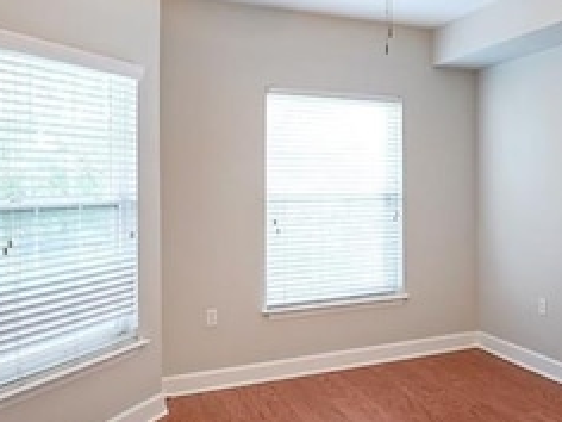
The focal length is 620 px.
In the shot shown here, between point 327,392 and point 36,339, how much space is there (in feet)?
5.90

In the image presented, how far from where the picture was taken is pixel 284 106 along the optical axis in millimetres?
4542

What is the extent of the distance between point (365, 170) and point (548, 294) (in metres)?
1.65

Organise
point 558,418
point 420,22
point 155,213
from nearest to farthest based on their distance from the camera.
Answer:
1. point 558,418
2. point 155,213
3. point 420,22

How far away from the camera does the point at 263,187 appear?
4.47m

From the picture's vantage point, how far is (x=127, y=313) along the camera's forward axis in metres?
3.71

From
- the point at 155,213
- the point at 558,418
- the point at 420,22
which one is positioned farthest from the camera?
the point at 420,22

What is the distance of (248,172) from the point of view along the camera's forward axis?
4.45 m

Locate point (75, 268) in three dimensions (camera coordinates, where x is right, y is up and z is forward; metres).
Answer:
(-0.92, -0.29, 3.35)

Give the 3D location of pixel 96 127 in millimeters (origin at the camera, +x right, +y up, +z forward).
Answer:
(-849, 406, 3483)

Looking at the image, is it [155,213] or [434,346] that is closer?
[155,213]

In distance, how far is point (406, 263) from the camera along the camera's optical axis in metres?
4.82

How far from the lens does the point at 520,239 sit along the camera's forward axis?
443 cm

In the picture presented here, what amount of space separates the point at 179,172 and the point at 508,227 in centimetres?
240

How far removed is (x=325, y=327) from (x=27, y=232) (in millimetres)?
2204

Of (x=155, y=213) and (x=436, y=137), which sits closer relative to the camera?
(x=155, y=213)

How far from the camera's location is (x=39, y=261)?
316 centimetres

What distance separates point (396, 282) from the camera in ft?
15.9

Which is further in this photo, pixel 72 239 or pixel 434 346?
pixel 434 346

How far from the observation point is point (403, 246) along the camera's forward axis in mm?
4812

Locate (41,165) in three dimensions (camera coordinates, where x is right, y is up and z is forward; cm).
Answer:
(-100, 19, 319)

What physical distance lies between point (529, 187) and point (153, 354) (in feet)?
9.04

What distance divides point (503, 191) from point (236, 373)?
2.38 m
